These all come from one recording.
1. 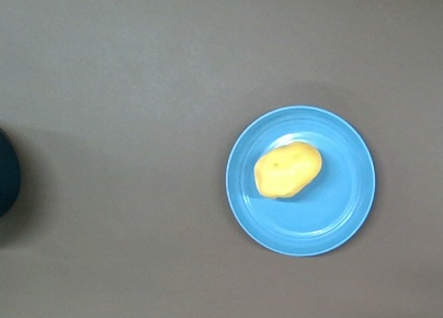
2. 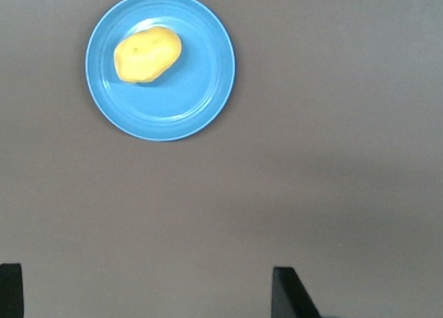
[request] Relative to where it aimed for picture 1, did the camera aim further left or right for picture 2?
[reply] right
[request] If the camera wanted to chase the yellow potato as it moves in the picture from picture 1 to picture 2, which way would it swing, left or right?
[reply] left
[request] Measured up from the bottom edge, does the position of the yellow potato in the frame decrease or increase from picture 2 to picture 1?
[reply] decrease
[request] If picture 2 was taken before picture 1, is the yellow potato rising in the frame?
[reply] no
